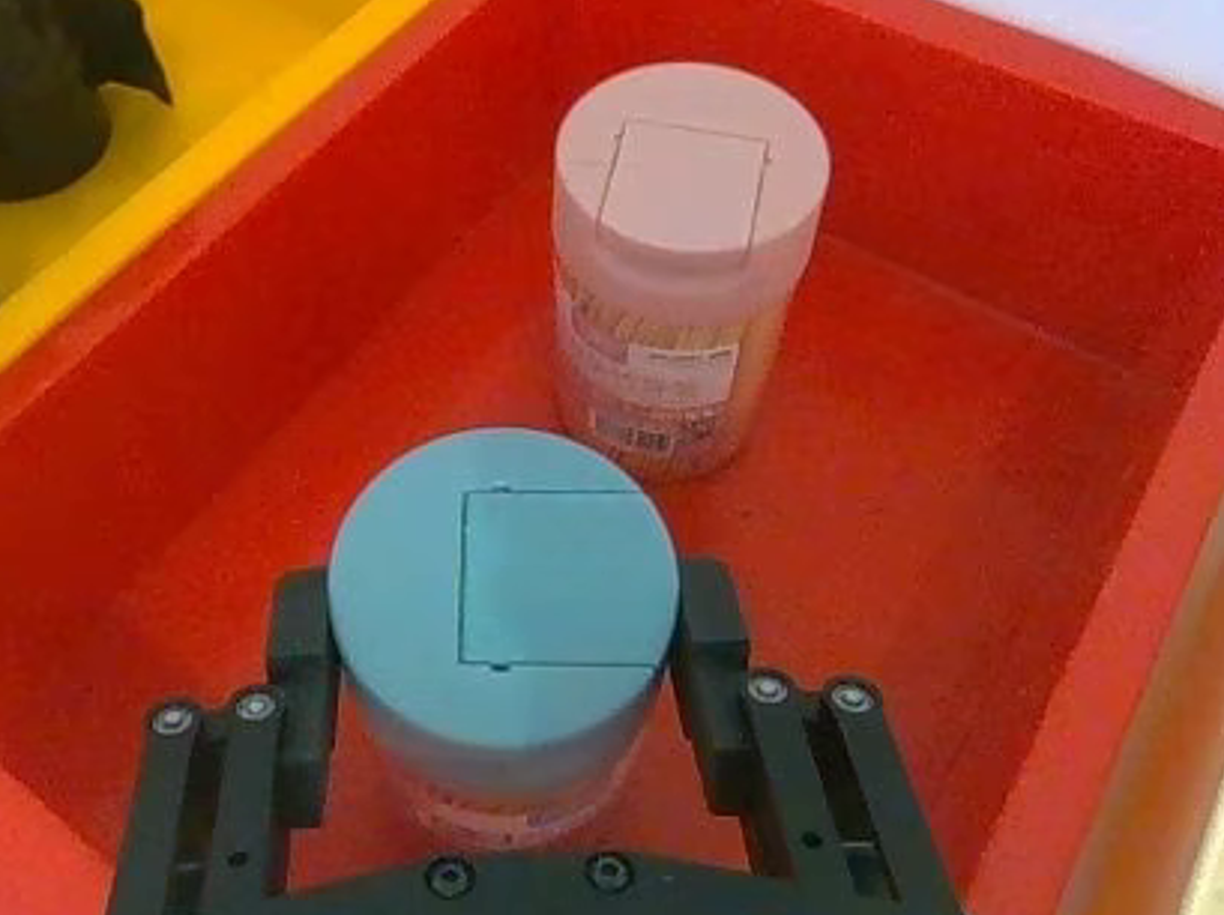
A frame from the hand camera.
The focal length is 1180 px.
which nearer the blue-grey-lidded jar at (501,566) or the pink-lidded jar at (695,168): blue-grey-lidded jar
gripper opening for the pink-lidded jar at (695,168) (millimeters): 44
